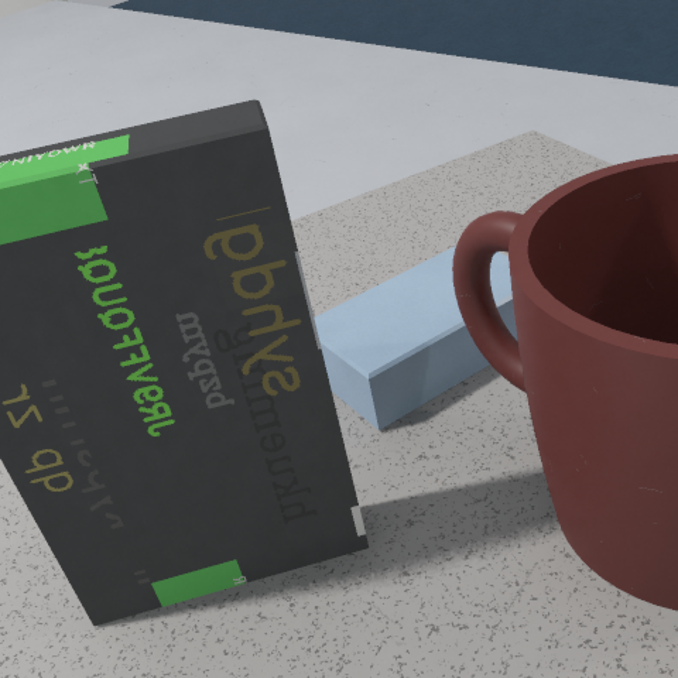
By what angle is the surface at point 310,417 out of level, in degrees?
90 deg.

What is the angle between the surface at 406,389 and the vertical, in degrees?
0 deg.

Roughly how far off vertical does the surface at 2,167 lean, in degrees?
90 deg.

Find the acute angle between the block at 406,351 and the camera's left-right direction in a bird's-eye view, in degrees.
33 deg.

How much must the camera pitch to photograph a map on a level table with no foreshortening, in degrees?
56 deg.

